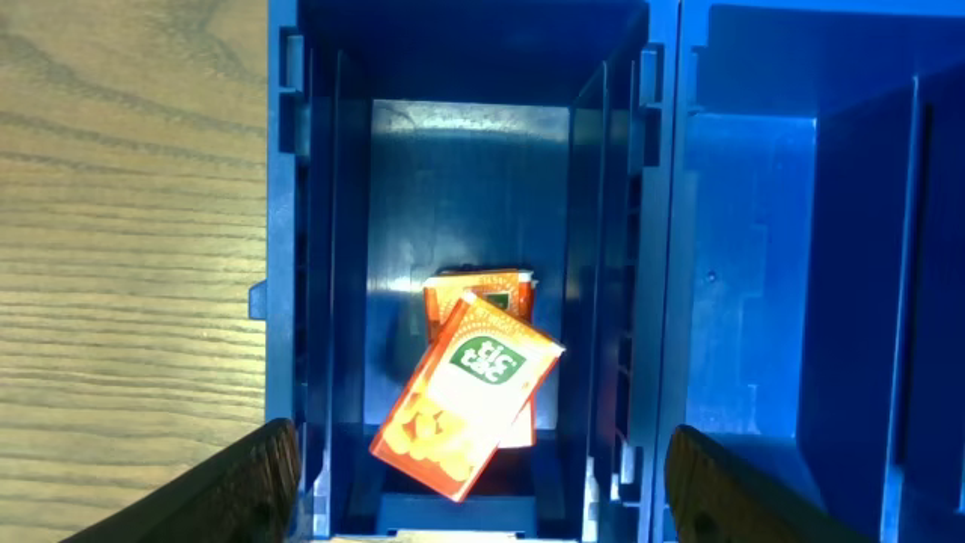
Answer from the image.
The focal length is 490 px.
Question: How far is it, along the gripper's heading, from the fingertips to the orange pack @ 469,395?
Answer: 0.05 m

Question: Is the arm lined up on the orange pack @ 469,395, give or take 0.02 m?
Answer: Nope

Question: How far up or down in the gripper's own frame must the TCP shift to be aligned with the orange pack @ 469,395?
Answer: Down 0.03 m

